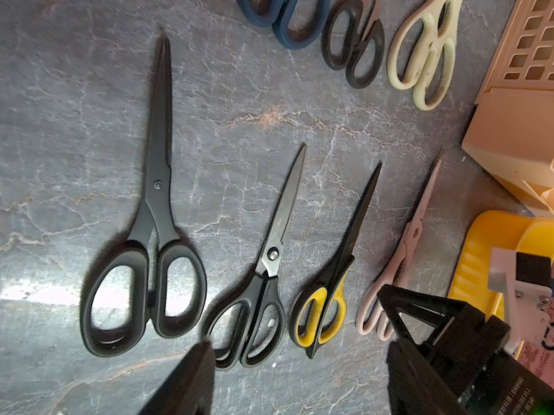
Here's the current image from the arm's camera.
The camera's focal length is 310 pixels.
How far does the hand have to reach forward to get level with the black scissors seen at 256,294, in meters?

~0.111 m

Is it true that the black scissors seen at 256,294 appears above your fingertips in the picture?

yes

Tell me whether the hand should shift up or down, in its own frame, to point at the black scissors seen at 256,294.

down

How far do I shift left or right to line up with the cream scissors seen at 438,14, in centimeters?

12.1 cm to the right

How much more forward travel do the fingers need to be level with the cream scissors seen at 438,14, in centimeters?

~24.3 cm

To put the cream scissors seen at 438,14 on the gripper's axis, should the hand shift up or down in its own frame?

up

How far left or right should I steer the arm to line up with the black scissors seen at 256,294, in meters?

0.033 m to the left

